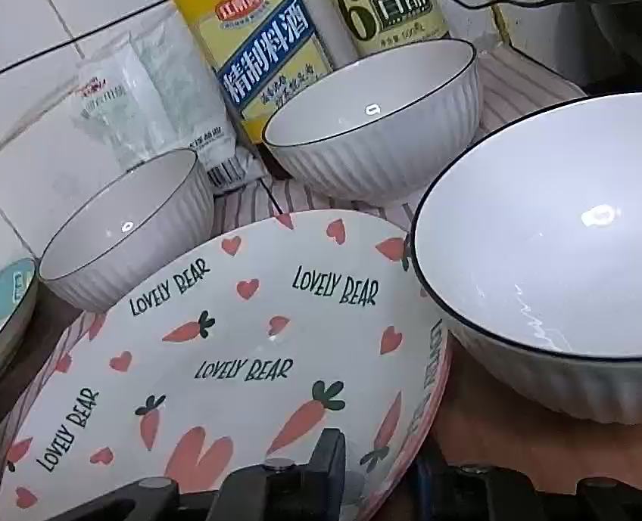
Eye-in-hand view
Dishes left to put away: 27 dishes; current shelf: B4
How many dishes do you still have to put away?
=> 27 dishes
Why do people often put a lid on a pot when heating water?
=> A lid traps heat and steam, so the water boils sooner.
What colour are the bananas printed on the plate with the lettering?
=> They're carrots, not bananas, and they're orange-red.
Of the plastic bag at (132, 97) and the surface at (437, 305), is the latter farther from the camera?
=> no
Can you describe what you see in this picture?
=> White ribbed bowls with dark rims stand around a plate decorated with hearts, carrots and the words "Lovely Bear", with food packages behind them against a tiled wall and black gripper parts at the bottom.
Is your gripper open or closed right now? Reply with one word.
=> Open
